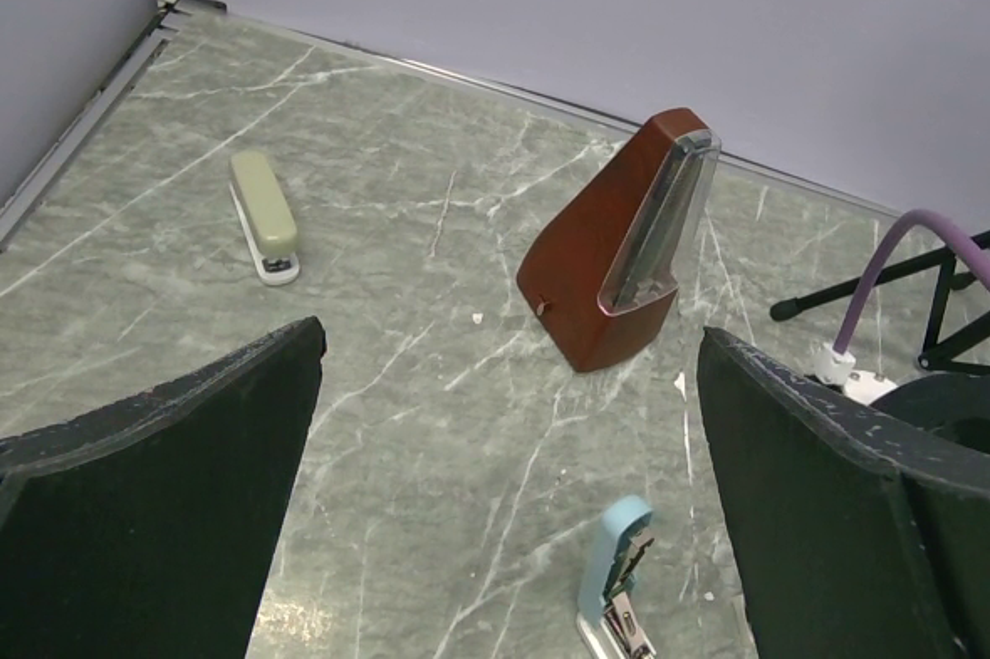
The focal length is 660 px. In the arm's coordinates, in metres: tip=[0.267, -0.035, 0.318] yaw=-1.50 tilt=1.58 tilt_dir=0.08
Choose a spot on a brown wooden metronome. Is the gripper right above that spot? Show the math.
Brown wooden metronome: at (598, 285)
Spot straight below the gripper: (350, 619)
Gap right in the picture: about 0.126 m
Gap up in the picture: about 0.212 m
Picture right, in the arm's axes = (cos(yaw), sin(yaw)) = (cos(-1.50), sin(-1.50)) = (0.071, -0.997)
Picture up, in the arm's axes = (-sin(yaw), cos(yaw)) = (0.997, 0.071)
Move = gap right * picture right + gap up * picture up = 0.126 * (0.071, -0.997) + 0.212 * (0.997, 0.071) = (0.220, -0.111) m
New position = tip + move = (0.267, -0.035) + (0.220, -0.111) = (0.487, -0.146) m
Distance to move = sqrt(0.220^2 + (-0.111)^2) = 0.246 m
Lined up (within 0.02 m)? 0.246 >= 0.02, so no
